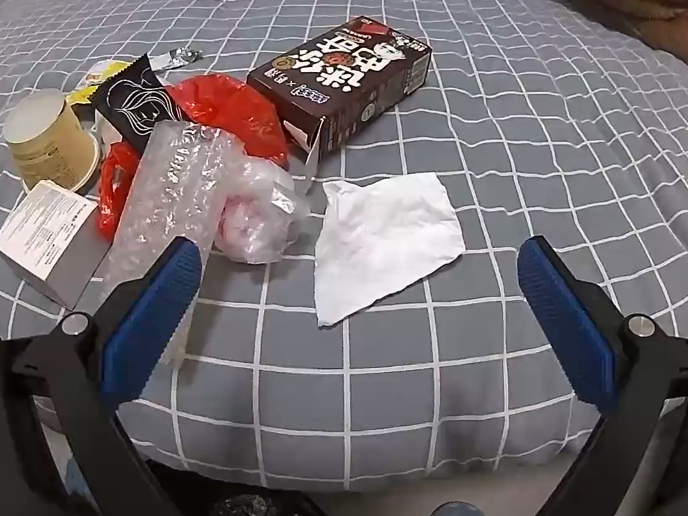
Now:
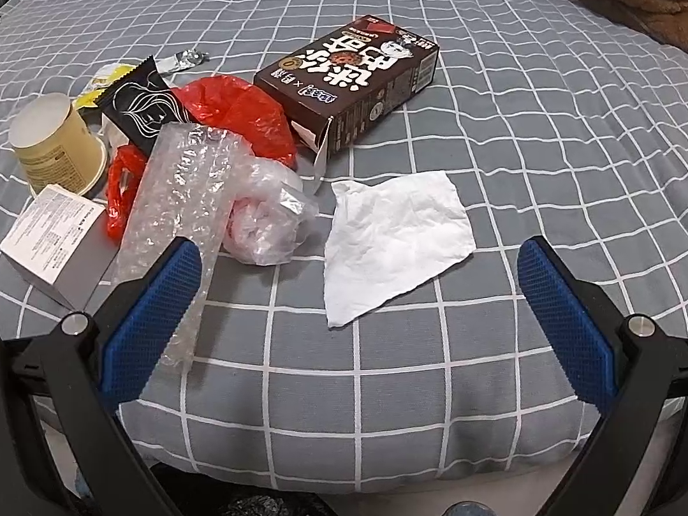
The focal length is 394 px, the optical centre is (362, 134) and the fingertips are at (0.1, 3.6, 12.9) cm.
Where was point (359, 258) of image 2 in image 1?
[350, 257]
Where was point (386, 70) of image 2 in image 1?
[379, 71]
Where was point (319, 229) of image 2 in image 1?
[310, 229]
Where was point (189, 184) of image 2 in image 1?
[182, 181]
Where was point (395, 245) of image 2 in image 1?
[385, 246]
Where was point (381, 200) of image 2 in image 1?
[372, 201]
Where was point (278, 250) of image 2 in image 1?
[269, 249]
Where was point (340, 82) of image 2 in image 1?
[332, 83]
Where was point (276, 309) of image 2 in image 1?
[267, 307]
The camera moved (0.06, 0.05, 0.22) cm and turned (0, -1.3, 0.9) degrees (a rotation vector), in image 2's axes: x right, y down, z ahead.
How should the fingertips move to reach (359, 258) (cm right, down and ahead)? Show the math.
Match in image 1: (350, 257)
Lens distortion: small
Without the rotation = (350, 257) rotated by (0, 1.3, -0.9) degrees = (361, 257)
Parallax in x = 361 - 359 = 2 px, too small to triangulate
Depth by eye ≈ 23.2 cm
Right of the camera ≈ -0.2 cm
Down from the camera ≈ 7.5 cm
Offset = (right, down, depth) - fingertips = (-0.2, 7.5, 23.2) - (0.1, 3.6, 12.9) = (-0.3, 3.9, 10.3) cm
Between the fingers? no
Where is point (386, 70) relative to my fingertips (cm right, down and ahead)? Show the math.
Match in image 1: (379, 71)
Lens distortion: small
Without the rotation = (379, 71) rotated by (0, 1.3, -0.9) degrees = (387, 71)
Parallax in x = 387 - 386 = 1 px, too small to triangulate
Depth by eye ≈ 32.5 cm
Right of the camera = (x - centre x) * depth / focal length = (386 - 362) * 32.5 / 394 = 2.0 cm
Down from the camera = (y - centre y) * depth / focal length = (70 - 134) * 32.5 / 394 = -5.3 cm
Offset = (right, down, depth) - fingertips = (2.0, -5.3, 32.5) - (0.1, 3.6, 12.9) = (1.9, -8.9, 19.6) cm
Between the fingers? no
